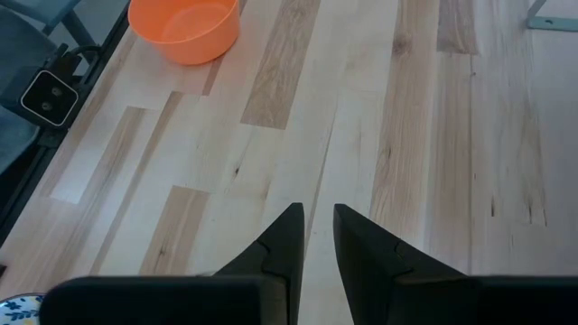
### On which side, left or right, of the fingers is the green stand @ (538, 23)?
right

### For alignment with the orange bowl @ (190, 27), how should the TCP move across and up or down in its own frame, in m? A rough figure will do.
0.13 metres left, 0.09 metres up

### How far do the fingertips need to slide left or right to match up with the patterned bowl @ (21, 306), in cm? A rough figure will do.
19 centimetres left

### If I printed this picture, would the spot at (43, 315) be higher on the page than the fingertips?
no

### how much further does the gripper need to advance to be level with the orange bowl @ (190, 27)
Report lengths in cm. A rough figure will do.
29 centimetres

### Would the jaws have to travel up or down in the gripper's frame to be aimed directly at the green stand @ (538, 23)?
up

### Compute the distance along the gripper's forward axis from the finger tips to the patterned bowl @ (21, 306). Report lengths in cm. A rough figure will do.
5 centimetres

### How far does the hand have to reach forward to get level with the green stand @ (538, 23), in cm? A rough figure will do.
23 centimetres

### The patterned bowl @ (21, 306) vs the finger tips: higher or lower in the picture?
lower

